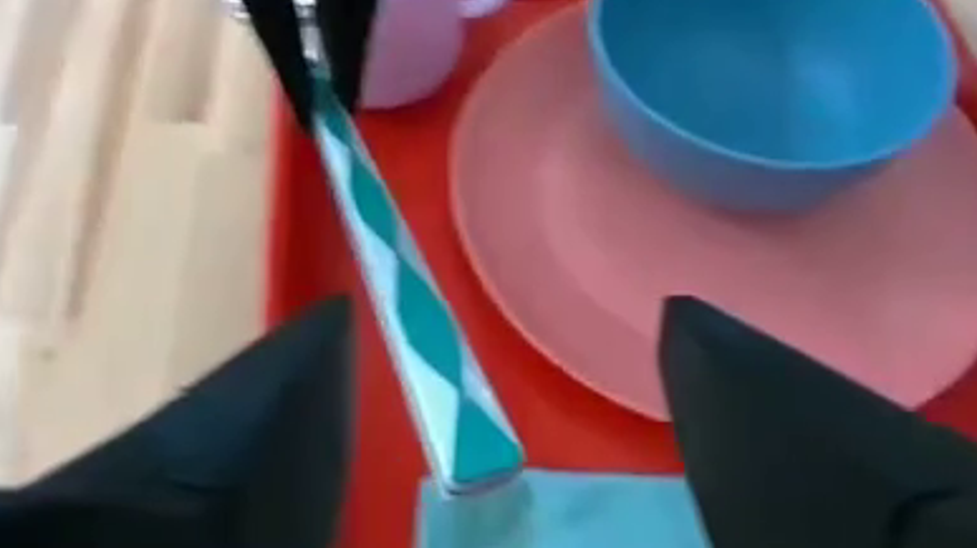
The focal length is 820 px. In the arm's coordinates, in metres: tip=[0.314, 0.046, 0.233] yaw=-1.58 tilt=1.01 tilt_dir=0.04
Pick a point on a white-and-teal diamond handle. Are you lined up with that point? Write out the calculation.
White-and-teal diamond handle: pixel (460, 420)
Spot straight below the gripper: (524, 449)
Gap right in the image ≈ -0.011 m
Gap up in the image ≈ 0.006 m
Image right, in the arm's axes = (cos(yaw), sin(yaw)) = (cos(-1.58), sin(-1.58)) = (-0.009, -1.000)
Image up, in the arm's axes = (-sin(yaw), cos(yaw)) = (1.000, -0.009)
Move = gap right · image right + gap up · image up = -0.011 · (-0.009, -1.000) + 0.006 · (1.000, -0.009) = (0.006, 0.011) m
New position = tip + move = (0.314, 0.046) + (0.006, 0.011) = (0.320, 0.057) m
Length of the move = √(0.006² + 0.011²) = 0.013 m
Lined up (within 0.02 m)? 0.013 < 0.02, so yes
